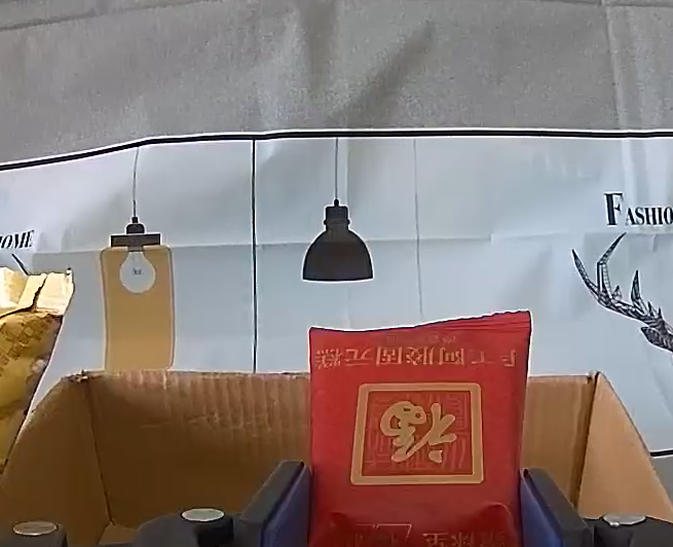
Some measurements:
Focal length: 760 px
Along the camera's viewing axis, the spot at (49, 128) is 62.5 cm out.
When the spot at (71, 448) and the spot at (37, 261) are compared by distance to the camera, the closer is the spot at (71, 448).
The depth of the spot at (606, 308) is 61.6 cm.
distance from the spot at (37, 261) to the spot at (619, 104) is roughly 51.2 cm
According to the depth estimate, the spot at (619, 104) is 63.4 cm from the camera.
